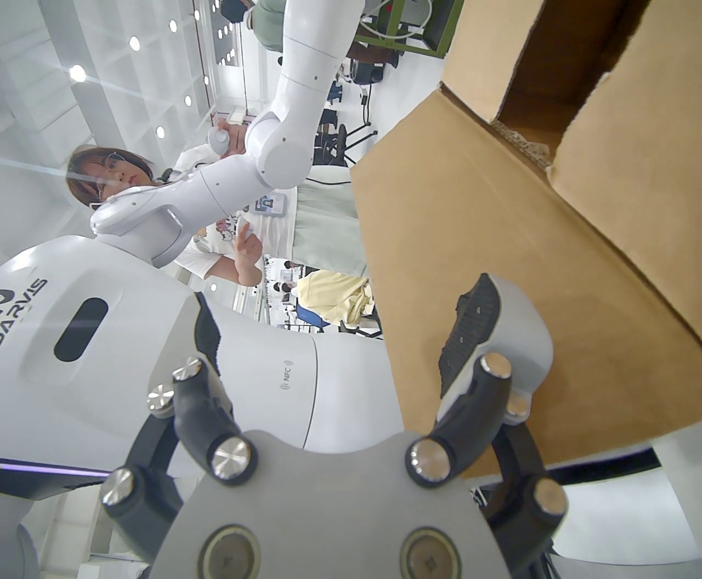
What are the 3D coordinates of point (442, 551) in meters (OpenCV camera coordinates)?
(0.018, 0.048, 0.043)

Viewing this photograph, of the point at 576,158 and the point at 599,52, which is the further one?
the point at 599,52

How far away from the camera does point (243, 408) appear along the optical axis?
298mm

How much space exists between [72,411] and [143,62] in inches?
239.46

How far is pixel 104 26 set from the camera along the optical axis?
126.30 inches

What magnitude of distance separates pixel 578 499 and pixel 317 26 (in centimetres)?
90.3

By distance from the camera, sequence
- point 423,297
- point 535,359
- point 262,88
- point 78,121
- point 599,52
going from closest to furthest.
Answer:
point 535,359 < point 423,297 < point 599,52 < point 78,121 < point 262,88

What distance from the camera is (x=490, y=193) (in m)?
0.151

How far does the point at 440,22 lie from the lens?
4.441 ft

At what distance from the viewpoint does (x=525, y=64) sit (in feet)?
0.725

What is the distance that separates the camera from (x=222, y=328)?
34.2 cm

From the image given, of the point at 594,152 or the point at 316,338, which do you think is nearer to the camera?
the point at 594,152

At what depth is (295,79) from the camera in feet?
1.217

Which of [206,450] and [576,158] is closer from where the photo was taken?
[206,450]

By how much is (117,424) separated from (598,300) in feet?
1.216

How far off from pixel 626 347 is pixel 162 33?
6.724m

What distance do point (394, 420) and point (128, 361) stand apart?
0.313m

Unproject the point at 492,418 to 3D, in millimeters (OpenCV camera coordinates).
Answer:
(38, 35, 64)

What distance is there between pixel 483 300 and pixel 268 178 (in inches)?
17.03

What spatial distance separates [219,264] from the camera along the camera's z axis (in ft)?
2.686

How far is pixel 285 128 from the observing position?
1.320 ft

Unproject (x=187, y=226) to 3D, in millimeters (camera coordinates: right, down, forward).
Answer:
(-278, -95, 462)

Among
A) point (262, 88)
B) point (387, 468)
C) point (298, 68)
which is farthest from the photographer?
point (262, 88)
